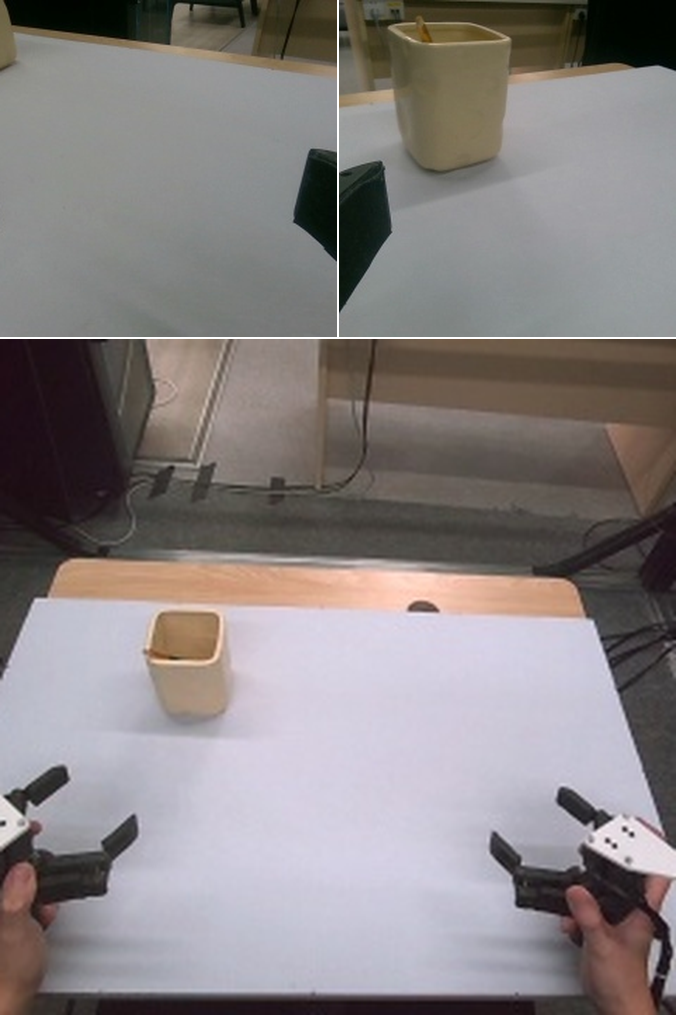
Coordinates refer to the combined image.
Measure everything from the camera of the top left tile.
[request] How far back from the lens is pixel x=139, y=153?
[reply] 24.8 cm
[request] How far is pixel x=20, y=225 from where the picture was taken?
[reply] 18.3 cm
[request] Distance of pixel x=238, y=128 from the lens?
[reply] 28.2 cm
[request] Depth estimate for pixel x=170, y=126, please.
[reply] 28.2 cm
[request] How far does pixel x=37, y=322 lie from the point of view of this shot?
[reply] 13.7 cm
